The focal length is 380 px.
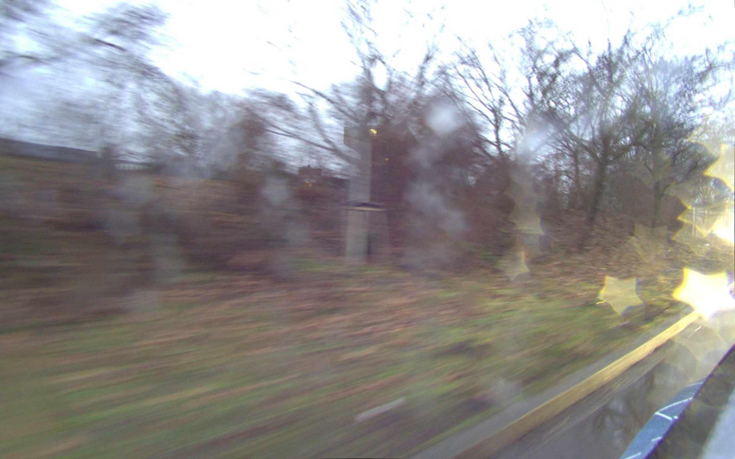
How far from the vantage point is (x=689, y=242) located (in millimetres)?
22124

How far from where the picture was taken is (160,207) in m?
5.28

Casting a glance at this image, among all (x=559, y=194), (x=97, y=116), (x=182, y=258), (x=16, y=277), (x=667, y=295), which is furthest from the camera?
(x=559, y=194)

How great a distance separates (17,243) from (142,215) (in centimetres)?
170

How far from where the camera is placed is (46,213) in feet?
16.9

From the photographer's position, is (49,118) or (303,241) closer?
(303,241)

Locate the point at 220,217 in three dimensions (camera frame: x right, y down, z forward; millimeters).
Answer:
(-2440, -133, 6535)

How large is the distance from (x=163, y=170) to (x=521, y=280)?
8.51m

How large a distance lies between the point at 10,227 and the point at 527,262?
985cm

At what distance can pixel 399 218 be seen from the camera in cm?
853

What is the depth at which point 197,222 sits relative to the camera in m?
5.68

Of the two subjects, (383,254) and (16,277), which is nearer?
(16,277)

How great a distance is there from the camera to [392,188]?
8638mm

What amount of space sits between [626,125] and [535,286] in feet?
87.1

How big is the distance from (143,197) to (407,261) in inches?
189

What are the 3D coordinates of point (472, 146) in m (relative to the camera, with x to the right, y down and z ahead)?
(2.74, -1.89, 9.49)

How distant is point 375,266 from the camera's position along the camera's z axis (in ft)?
22.3

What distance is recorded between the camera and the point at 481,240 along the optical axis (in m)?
9.87

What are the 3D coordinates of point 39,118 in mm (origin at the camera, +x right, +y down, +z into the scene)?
(-6582, -2093, 7740)

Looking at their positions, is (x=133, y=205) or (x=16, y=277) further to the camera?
(x=133, y=205)

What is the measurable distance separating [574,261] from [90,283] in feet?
37.3

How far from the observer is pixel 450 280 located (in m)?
6.95

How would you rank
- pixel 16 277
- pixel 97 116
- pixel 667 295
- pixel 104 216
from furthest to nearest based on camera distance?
pixel 667 295 → pixel 97 116 → pixel 104 216 → pixel 16 277
